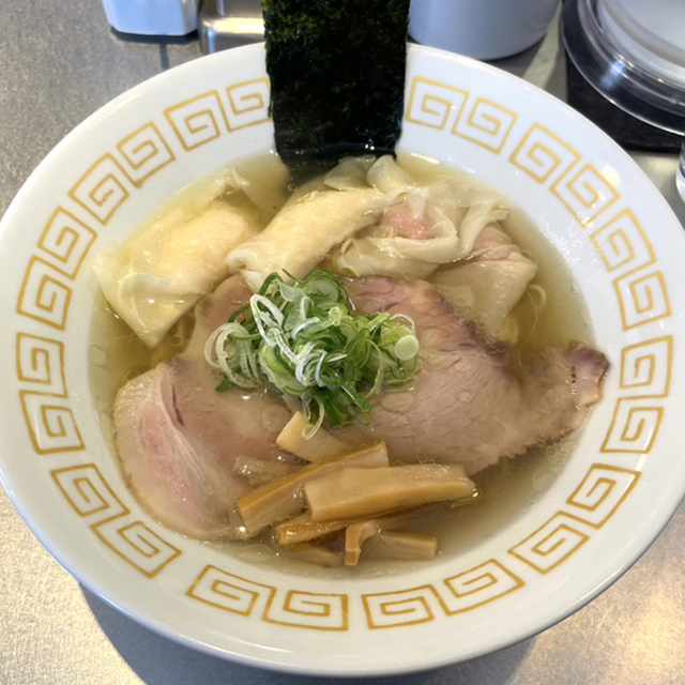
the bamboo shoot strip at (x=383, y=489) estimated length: 5 cm
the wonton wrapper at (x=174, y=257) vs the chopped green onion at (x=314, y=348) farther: The wonton wrapper
